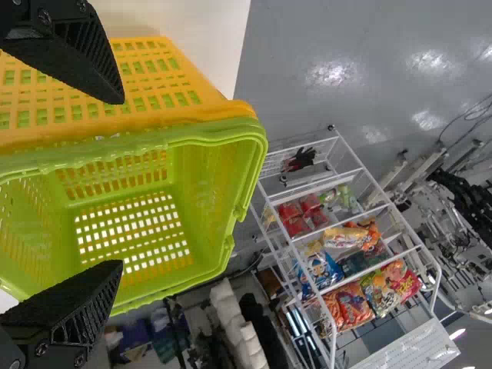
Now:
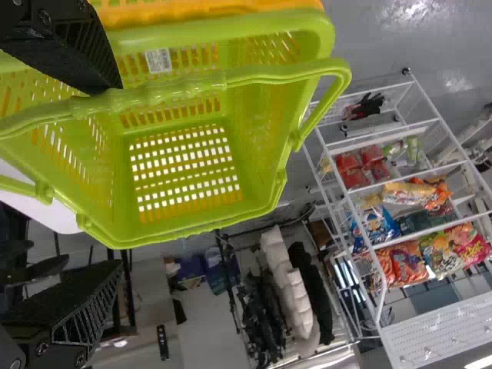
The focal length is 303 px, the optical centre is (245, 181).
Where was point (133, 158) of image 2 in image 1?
[79, 231]
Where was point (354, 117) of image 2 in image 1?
[290, 169]
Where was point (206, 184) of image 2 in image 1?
[156, 251]
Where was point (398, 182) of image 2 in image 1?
[336, 227]
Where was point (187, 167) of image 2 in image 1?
[136, 235]
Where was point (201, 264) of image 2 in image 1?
[147, 329]
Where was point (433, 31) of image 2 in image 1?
[348, 96]
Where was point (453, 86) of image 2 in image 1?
[371, 138]
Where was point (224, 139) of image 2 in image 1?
[172, 206]
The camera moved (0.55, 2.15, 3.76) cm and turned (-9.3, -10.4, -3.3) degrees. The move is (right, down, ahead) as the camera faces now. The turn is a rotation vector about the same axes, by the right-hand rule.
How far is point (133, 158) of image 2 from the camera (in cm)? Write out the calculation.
Match in image 1: (79, 231)
Lens distortion: small
Corrected for the turn = (79, 231) rotated by (9.3, 10.4, 3.3) degrees = (145, 172)
Parallax in y = 172 - 158 = 14 px
Pixels from centre = 172 - 181 = -9 px
Depth = (focal length · move down - pixels from centre · move ahead) / parallax = (303 · 2.15 - (-9) · 3.76) / 14 = (651.45 - (-33.84)) / 14 = 685.29 / 14 = 48.9 cm
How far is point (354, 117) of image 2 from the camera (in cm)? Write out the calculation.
Match in image 1: (290, 169)
Lens distortion: small
Corrected for the turn = (290, 169) rotated by (9.3, 10.4, 3.3) degrees = (352, 122)
Parallax in y = 122 - 117 = 5 px, too small to triangulate
Estimated depth ≈ 183.2 cm
